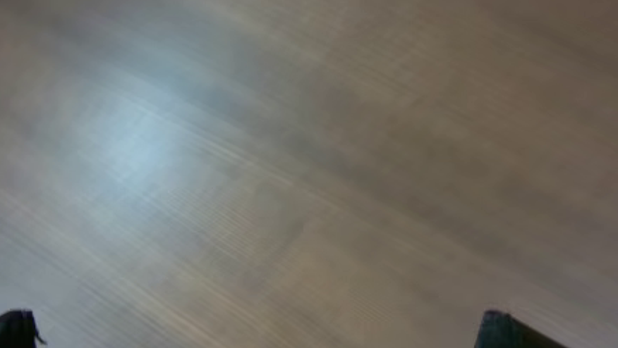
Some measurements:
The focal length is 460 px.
| larger camera distance the spot at pixel (33,216) or the spot at pixel (483,17) | The spot at pixel (483,17). |
| camera-to-spot at pixel (466,234) distance | 289 mm. |
| distance camera to the spot at pixel (302,133) | 292 mm. |
| depth at the spot at pixel (421,72) | 305 mm. |
